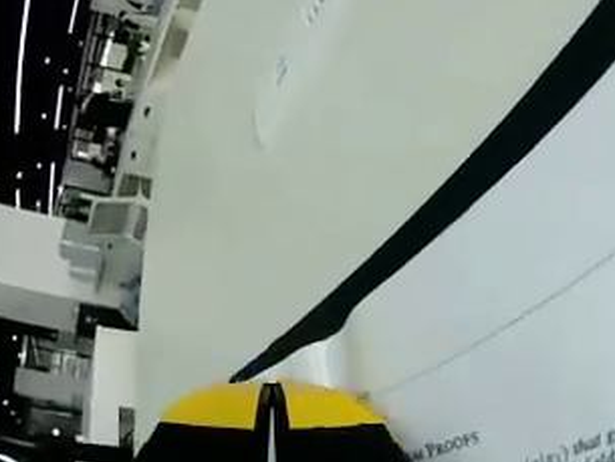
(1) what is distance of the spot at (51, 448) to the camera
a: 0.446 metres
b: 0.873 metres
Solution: a
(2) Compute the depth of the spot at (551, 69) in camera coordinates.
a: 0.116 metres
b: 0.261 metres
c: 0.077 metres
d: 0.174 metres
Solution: c
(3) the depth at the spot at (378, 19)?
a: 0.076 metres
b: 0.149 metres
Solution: b
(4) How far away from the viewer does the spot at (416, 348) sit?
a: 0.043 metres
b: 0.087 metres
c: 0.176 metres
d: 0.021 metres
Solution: b
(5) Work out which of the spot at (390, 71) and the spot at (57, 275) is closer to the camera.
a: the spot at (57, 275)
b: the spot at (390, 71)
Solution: b
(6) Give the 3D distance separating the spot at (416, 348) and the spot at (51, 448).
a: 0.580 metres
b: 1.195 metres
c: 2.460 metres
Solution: a
